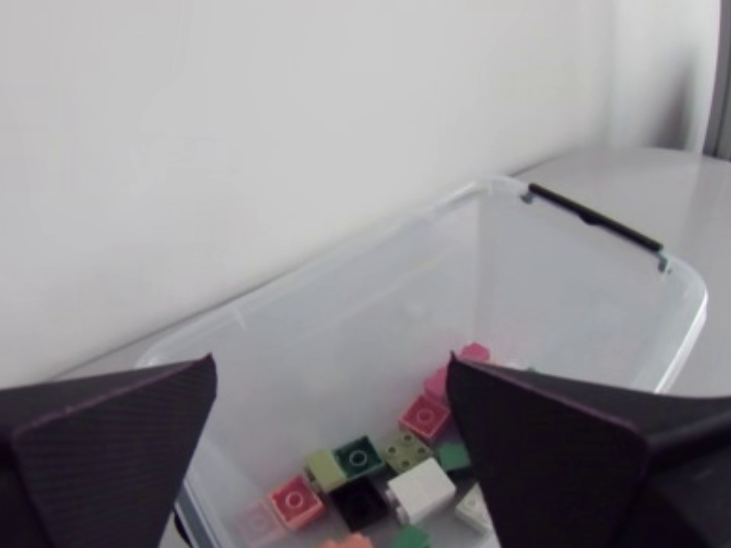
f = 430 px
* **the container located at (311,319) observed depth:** 25 cm.
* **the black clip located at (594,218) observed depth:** 24 cm.
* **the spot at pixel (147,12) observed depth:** 30 cm.
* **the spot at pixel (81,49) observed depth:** 29 cm.
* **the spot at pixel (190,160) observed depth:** 40 cm.
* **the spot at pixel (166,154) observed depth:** 39 cm.
